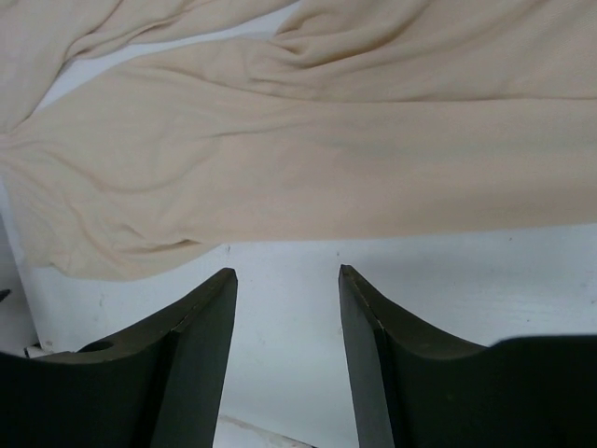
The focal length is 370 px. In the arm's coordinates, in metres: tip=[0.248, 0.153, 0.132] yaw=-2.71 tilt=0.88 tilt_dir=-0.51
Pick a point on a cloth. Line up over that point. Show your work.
Cloth: at (386, 117)
Going straight down, the gripper lands at: (390, 227)
Error right in the picture: about -0.003 m
Error up in the picture: about 0.068 m
Picture right, in the arm's axes = (cos(yaw), sin(yaw)) = (cos(-2.71), sin(-2.71)) = (-0.908, -0.418)
Picture up, in the arm's axes = (-sin(yaw), cos(yaw)) = (0.418, -0.908)
Move = error right * picture right + error up * picture up = -0.003 * (-0.908, -0.418) + 0.068 * (0.418, -0.908) = (0.031, -0.060) m
New position = tip + move = (0.248, 0.153) + (0.031, -0.060) = (0.279, 0.093) m
Length of the move = sqrt(0.031^2 + (-0.060)^2) = 0.068 m
Already lined up (within 0.02 m)? 0.068 >= 0.02, so no
